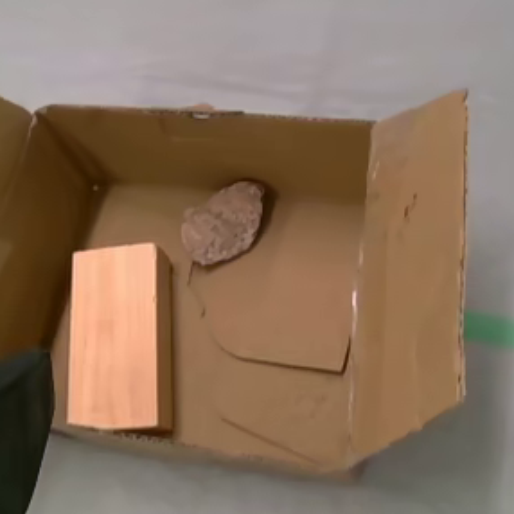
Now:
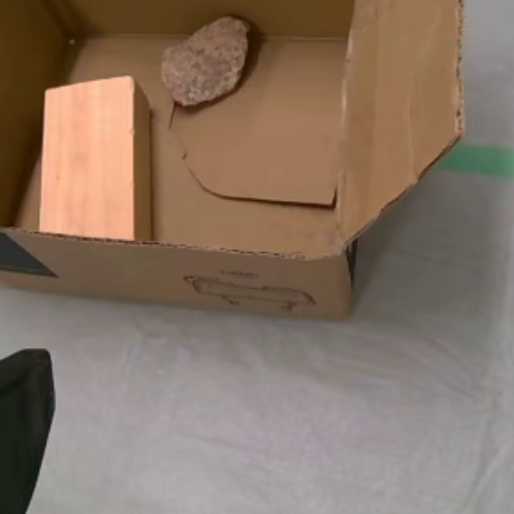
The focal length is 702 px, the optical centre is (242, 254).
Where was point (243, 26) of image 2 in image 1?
[258, 190]
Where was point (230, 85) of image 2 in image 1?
[246, 245]
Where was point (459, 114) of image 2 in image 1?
[460, 379]
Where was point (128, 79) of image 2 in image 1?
[151, 247]
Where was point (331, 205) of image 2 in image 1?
[341, 374]
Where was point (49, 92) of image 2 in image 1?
[77, 256]
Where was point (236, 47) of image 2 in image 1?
[251, 211]
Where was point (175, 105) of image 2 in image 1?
[194, 263]
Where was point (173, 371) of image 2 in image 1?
out of view
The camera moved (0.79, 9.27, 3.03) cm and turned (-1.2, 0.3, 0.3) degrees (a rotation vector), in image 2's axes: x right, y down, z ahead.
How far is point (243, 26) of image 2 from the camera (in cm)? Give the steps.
Match in image 1: (258, 190)
Lens distortion: small
Without the rotation = (258, 190) rotated by (1.2, -0.3, -0.3) degrees = (254, 175)
Disparity in y = 175 - 26 = 149 px
Pixels from centre = 175 - 254 = -79 px
Depth = (focal length · move down - pixels from centre · move ahead) / disparity = (702 · 9.27 - (-79) · 3.03) / 149 = (6507.54 - (-239.37)) / 149 = 6746.91 / 149 = 45.3 cm
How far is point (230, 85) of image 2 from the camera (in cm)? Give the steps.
Match in image 1: (246, 245)
Lens distortion: small
Without the rotation = (246, 245) rotated by (1.2, -0.3, -0.3) degrees = (242, 230)
Disparity in y = 230 - 85 = 145 px
Pixels from centre = 230 - 254 = -24 px
Depth = (focal length · move down - pixels from centre · move ahead) / disparity = (702 · 9.27 - (-24) · 3.03) / 145 = (6507.54 - (-72.72)) / 145 = 6580.26 / 145 = 45.4 cm
